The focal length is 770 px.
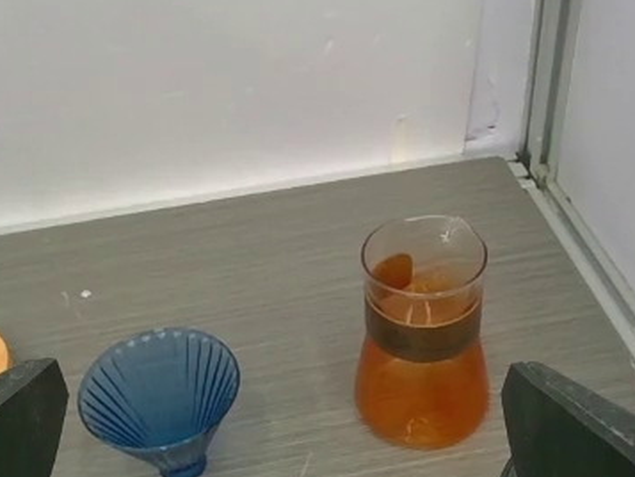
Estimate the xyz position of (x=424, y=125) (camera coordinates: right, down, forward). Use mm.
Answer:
(102, -107, 751)

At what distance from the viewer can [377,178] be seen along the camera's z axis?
0.73 metres

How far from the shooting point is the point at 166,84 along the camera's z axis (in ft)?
2.25

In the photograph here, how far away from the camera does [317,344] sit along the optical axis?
1.862 feet

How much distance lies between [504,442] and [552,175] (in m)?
0.34

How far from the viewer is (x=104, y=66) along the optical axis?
66.8 cm

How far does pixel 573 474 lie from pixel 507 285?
19.67 inches

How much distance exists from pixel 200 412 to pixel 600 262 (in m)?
0.35

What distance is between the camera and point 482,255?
0.44m

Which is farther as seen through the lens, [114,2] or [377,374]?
[114,2]

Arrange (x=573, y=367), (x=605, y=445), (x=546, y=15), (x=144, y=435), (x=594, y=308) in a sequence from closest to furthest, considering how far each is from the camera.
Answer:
(x=605, y=445), (x=144, y=435), (x=573, y=367), (x=594, y=308), (x=546, y=15)

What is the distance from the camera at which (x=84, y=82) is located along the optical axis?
0.67 metres

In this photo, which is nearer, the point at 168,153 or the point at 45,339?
the point at 45,339

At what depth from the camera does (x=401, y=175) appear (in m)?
0.73

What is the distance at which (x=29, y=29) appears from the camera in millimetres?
639

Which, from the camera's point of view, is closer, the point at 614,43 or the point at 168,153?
the point at 614,43

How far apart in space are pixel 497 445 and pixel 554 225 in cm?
23.6

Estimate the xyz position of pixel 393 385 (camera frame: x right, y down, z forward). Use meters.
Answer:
(0.046, 0.089, 0.465)

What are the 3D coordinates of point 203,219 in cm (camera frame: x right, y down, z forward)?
(-10.3, -1.6, 69.5)

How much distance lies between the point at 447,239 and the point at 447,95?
30.9 cm

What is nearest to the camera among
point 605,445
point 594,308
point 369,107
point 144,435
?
point 605,445

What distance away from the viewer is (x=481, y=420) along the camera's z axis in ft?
1.64

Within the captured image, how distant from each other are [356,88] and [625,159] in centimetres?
24.2
